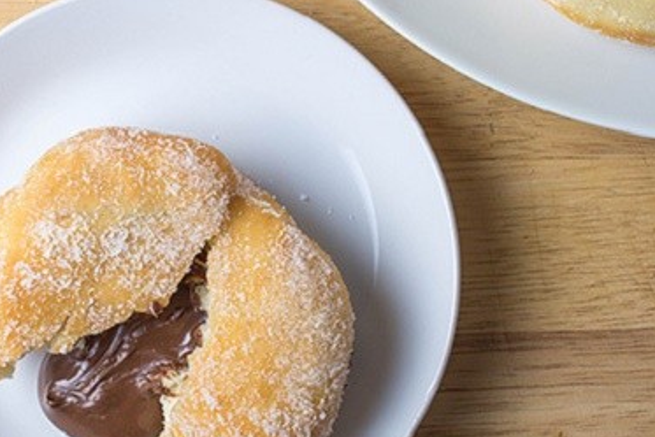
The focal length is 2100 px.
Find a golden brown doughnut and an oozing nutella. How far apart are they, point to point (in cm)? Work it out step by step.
Golden brown doughnut: pixel (132, 265), depth ≈ 55.9 cm
Oozing nutella: pixel (123, 372), depth ≈ 57.0 cm
Offset across the image ≈ 3.1 cm
Depth offset = 57.0 - 55.9 = 1.1 cm
Total distance = sqrt(offset across the image^2 + depth offset^2) = sqrt(3.1^2 + 1.1^2) = 3.3 cm
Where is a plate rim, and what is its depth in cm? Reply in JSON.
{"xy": [439, 192], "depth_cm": 58.8}
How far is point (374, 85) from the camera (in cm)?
59.2
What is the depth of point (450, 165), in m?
0.609
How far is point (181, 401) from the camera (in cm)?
55.9
